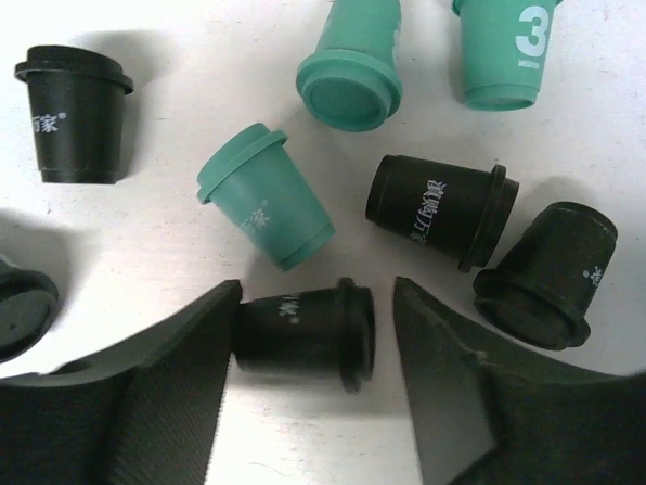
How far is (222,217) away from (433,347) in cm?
9.6

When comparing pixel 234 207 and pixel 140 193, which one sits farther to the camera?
pixel 140 193

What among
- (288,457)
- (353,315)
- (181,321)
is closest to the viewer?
(181,321)

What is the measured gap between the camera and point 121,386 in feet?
0.20

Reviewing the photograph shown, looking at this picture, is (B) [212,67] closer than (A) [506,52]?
No

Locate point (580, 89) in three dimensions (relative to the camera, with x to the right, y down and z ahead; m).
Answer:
(0.098, -0.058, 0.161)

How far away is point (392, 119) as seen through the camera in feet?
0.53

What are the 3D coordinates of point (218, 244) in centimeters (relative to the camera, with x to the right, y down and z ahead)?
(-4.0, 0.1, 16.1)

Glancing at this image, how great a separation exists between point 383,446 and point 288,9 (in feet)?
0.56

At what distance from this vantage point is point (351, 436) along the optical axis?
15.4 centimetres

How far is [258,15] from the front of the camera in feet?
0.55

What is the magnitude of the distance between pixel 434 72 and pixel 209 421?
0.14 m

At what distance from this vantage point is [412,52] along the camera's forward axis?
164 mm

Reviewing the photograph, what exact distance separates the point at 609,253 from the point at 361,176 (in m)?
0.09

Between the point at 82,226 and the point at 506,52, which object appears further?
the point at 82,226

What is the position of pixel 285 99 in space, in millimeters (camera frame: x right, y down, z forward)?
(-14, -55, 164)

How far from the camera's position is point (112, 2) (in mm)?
169

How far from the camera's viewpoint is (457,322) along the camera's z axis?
10.1 cm

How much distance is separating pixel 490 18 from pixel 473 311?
0.10 m

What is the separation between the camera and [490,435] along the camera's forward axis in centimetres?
6.4

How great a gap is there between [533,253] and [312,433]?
0.10 meters

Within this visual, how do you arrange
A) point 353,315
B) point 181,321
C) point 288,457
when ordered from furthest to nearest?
point 288,457, point 353,315, point 181,321

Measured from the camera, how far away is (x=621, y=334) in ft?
0.51
